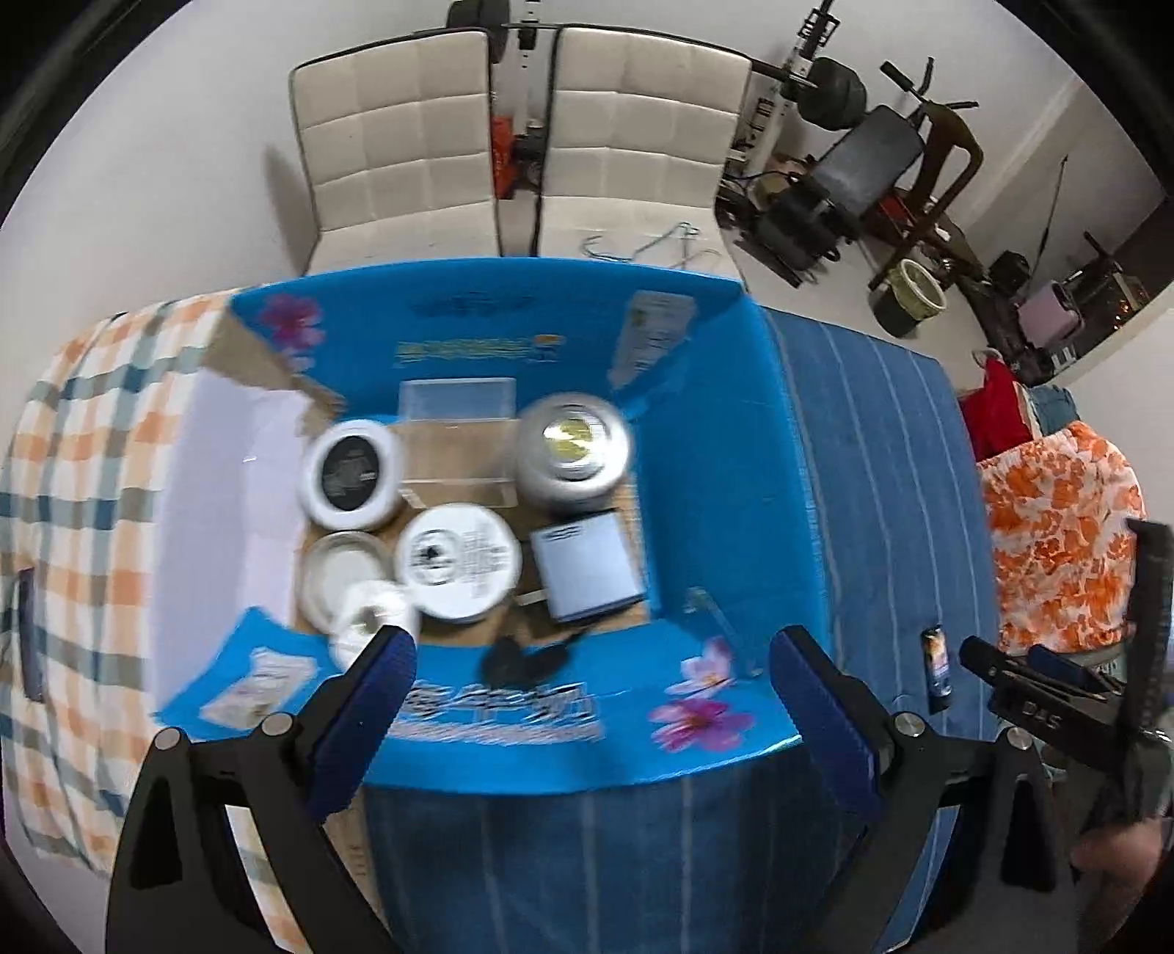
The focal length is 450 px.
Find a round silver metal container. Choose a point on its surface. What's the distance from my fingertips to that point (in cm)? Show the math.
Where the fingertips would meet: pixel (590, 617), depth ≈ 13.1 cm
Round silver metal container: pixel (572, 439), depth ≈ 24.5 cm
Forward = object depth - fingertip depth = 24.5 - 13.1 = 11.4 cm
Right of the fingertips ≈ -1.0 cm
Down from the fingertips ≈ -6.8 cm
Straight-line distance = √(forward² + right² + down²) = √(11.4² + (-1.0)² + (-6.8)²) = 13.3 cm
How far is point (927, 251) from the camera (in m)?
1.74
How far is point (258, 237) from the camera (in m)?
0.67
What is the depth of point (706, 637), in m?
0.24
